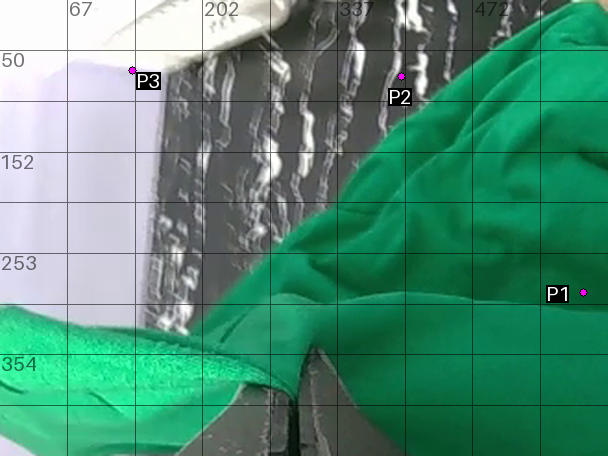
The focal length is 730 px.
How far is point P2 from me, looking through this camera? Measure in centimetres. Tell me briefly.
About 51.7cm.

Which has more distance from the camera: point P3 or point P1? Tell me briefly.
I think point P3.

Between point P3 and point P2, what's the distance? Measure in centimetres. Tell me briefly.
approx 42.2cm

